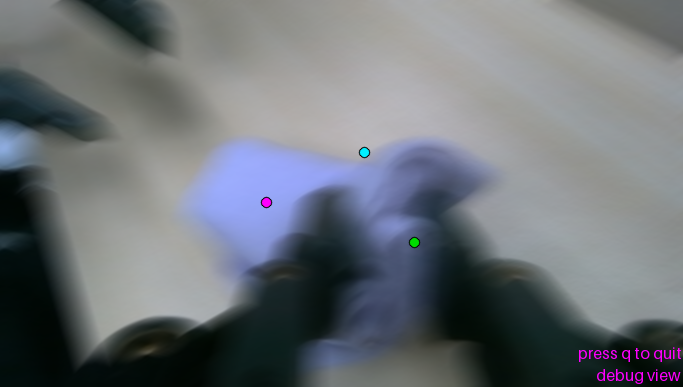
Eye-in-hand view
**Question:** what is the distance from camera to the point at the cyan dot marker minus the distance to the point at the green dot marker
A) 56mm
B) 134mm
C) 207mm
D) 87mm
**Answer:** A) 56mm

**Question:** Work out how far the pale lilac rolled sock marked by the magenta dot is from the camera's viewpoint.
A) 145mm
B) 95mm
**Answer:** B) 95mm

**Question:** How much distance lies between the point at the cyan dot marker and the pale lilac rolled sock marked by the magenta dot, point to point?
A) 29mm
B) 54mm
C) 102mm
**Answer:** B) 54mm

